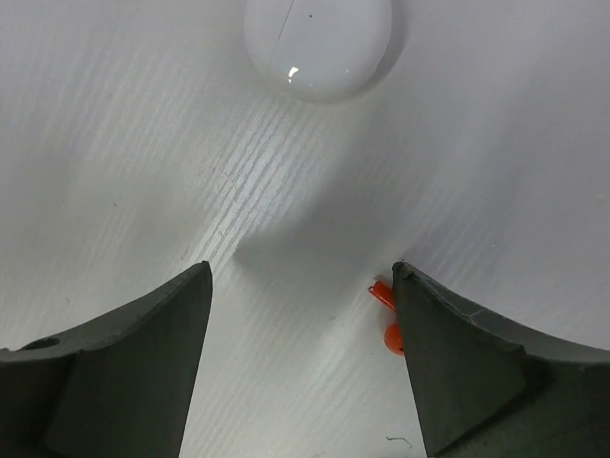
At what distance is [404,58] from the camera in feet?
0.441

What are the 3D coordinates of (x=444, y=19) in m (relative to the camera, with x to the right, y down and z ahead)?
(0.047, -0.071, 0.130)

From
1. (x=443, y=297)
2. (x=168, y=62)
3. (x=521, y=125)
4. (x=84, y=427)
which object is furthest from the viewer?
(x=168, y=62)

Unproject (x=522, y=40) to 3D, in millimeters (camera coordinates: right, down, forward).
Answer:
(72, -62, 126)

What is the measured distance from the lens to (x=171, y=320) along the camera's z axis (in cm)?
10.4

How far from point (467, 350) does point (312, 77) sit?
0.306 ft

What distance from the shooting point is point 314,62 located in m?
0.124

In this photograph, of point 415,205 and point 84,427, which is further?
point 415,205

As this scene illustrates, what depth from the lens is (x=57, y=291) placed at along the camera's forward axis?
7.38 inches

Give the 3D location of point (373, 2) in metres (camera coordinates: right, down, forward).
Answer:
(0.021, -0.069, 0.117)

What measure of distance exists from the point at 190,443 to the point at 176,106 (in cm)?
15.8

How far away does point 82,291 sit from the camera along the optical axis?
0.604 ft

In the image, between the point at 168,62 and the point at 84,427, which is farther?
the point at 168,62

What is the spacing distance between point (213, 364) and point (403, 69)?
0.147m

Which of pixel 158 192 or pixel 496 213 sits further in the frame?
pixel 158 192

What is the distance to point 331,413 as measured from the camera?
0.556 feet

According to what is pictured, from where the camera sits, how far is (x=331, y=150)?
0.479ft

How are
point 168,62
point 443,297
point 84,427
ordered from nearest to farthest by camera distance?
point 84,427
point 443,297
point 168,62

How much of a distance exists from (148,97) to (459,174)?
0.411ft

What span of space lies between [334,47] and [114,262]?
0.435ft

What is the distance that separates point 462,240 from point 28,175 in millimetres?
191

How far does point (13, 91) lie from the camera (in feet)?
0.557

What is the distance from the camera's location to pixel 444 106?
135 mm
